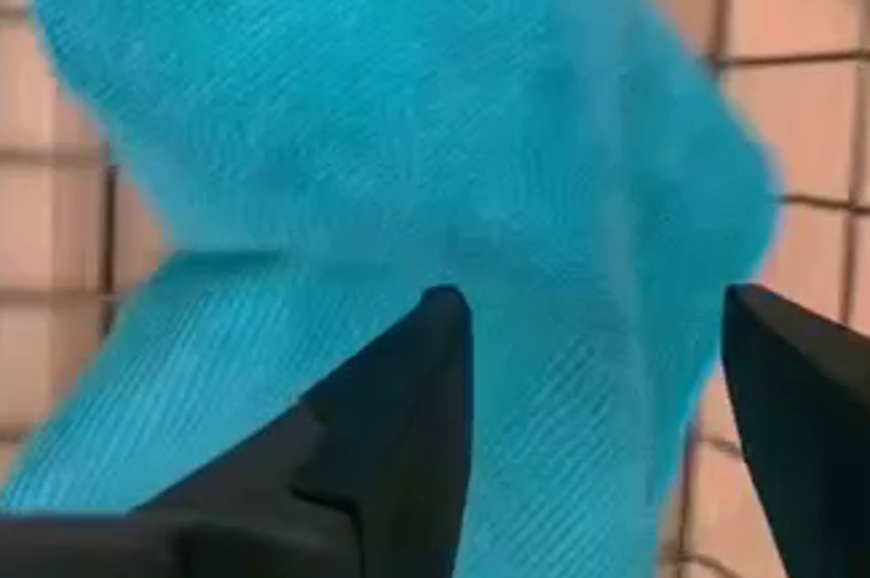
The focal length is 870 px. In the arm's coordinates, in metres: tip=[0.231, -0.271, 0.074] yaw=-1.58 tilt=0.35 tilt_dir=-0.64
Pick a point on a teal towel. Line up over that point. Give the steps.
Teal towel: at (555, 172)
Going straight down, the gripper lands at: (536, 288)
Error right in the picture ≈ 0.004 m
Error up in the picture ≈ 0.018 m
Picture right, in the arm's axes = (cos(yaw), sin(yaw)) = (cos(-1.58), sin(-1.58)) = (-0.009, -1.000)
Picture up, in the arm's axes = (-sin(yaw), cos(yaw)) = (1.000, -0.009)
Move = error right × picture right + error up × picture up = 0.004 × (-0.009, -1.000) + 0.018 × (1.000, -0.009) = (0.018, -0.004) m
New position = tip + move = (0.231, -0.271) + (0.018, -0.004) = (0.249, -0.275) m
Length of the move = √(0.018² + (-0.004)²) = 0.018 m
Lined up to begin with (within 0.02 m)? 0.018 < 0.02, so yes
